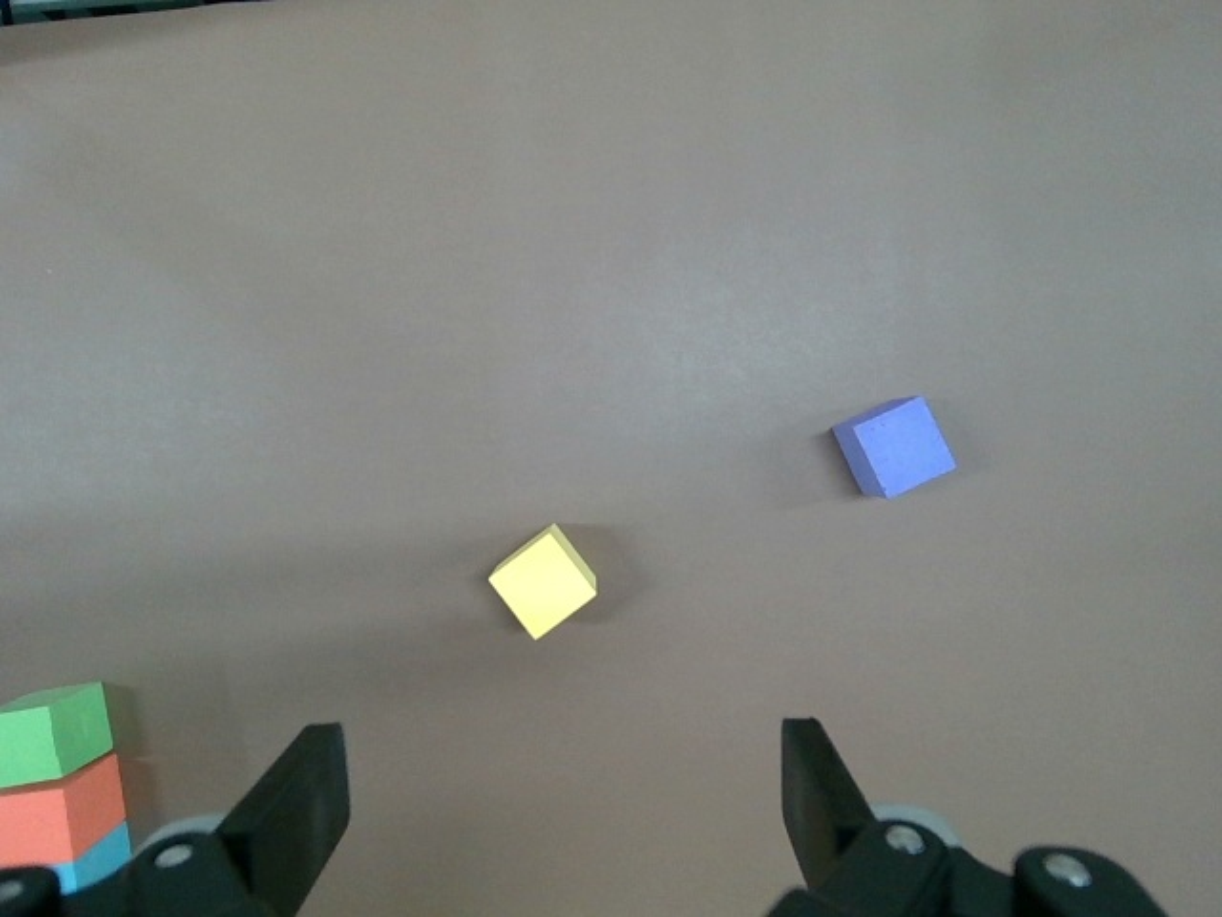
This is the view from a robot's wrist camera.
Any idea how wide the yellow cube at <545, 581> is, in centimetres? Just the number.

7

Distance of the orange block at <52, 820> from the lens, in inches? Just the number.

23

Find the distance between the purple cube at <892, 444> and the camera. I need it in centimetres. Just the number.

56

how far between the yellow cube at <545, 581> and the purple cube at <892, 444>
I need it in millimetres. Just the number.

283

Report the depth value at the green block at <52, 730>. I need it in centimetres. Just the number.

58

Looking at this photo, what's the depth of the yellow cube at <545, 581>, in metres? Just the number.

0.56

